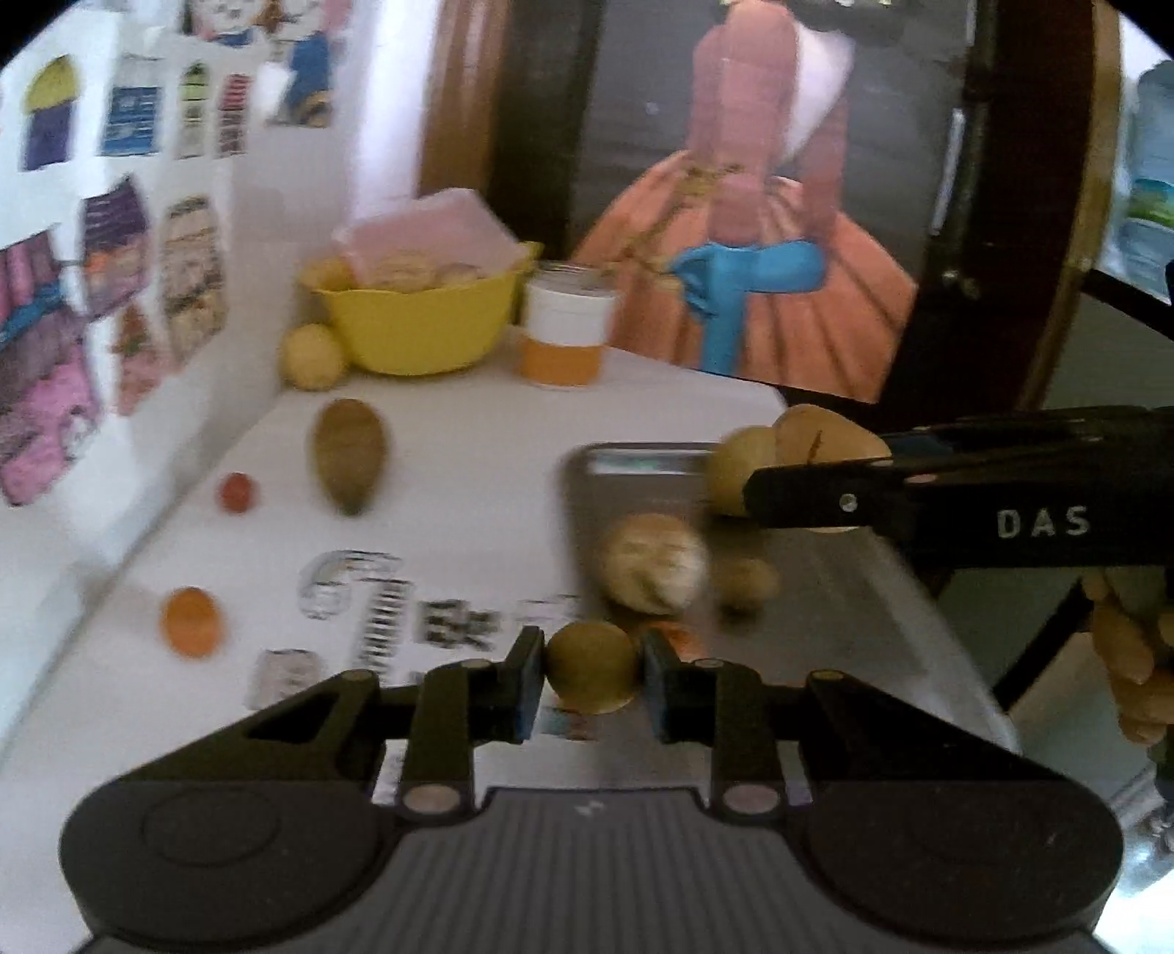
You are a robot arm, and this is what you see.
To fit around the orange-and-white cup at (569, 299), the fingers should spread 7.6 cm.
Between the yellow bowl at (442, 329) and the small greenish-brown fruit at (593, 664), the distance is 35.4 cm.
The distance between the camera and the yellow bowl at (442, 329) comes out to 41.2 cm.
